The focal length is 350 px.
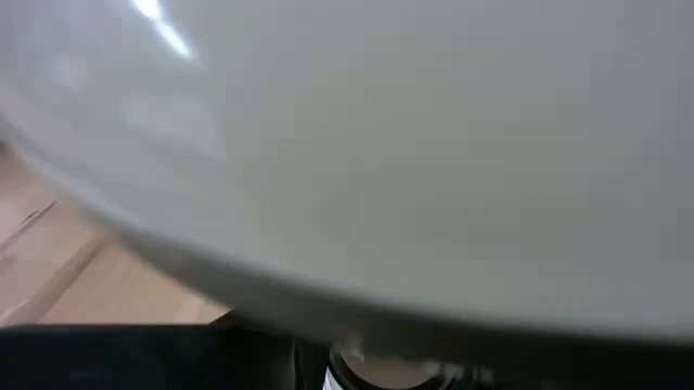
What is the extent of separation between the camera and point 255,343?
1.64 inches

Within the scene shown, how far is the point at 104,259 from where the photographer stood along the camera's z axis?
0.209 m

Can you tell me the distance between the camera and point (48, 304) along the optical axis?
183 millimetres

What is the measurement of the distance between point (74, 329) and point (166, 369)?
0.010 metres

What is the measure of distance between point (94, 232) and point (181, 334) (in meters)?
0.238

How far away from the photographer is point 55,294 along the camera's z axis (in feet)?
0.618

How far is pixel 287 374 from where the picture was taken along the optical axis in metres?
0.055

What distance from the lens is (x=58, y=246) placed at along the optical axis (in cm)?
21.2

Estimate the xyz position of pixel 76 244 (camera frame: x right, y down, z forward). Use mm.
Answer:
(-169, 28, 215)

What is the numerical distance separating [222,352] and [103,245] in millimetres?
229

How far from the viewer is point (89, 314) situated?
0.182 m

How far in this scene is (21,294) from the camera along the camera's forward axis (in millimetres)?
186

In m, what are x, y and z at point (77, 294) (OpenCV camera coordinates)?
(-0.149, 0.052, 0.190)

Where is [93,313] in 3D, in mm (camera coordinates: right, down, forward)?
(-134, 60, 183)

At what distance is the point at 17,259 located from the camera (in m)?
0.202
